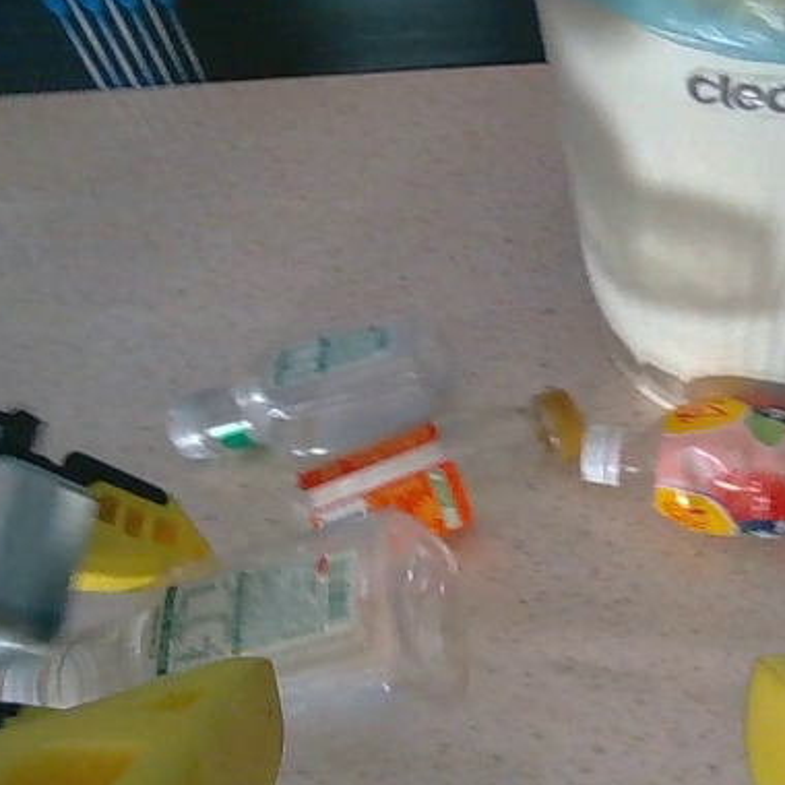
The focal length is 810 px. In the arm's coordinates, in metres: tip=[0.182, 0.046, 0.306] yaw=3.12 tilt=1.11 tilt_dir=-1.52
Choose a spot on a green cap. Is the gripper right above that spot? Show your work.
Green cap: at (228, 438)
Going straight down, the gripper lands: below the image
Error right in the image ≈ -0.206 m
Error up in the image ≈ 0.239 m
Image right, in the arm's axes = (cos(yaw), sin(yaw)) = (cos(3.12), sin(3.12)) = (-1.000, 0.022)
Image up, in the arm's axes = (-sin(yaw), cos(yaw)) = (-0.022, -1.000)
Move = error right * image right + error up * image up = -0.206 * (-1.000, 0.022) + 0.239 * (-0.022, -1.000) = (0.201, -0.244) m
New position = tip + move = (0.182, 0.046) + (0.201, -0.244) = (0.383, -0.198) m
Length of the move = sqrt(0.201^2 + (-0.244)^2) = 0.316 m
Lined up (within 0.02 m)? 0.316 >= 0.02, so no
